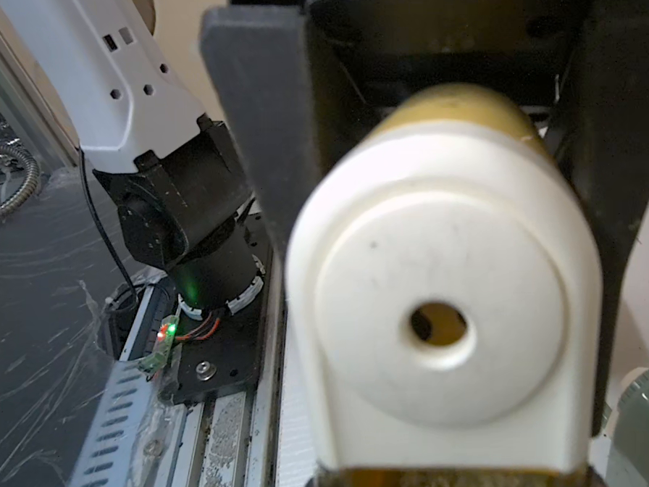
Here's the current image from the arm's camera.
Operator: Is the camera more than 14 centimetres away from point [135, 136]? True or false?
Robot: True.
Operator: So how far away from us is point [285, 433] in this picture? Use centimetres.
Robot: Looks like 36.2 centimetres.
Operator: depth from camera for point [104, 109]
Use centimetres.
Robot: Point [104, 109] sits about 33.3 centimetres away.
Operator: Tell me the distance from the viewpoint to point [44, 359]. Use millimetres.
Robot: 489 millimetres from the camera.
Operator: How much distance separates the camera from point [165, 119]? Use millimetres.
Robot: Looks like 352 millimetres.
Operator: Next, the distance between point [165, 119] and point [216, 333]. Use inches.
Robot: It comes to 6.5 inches.
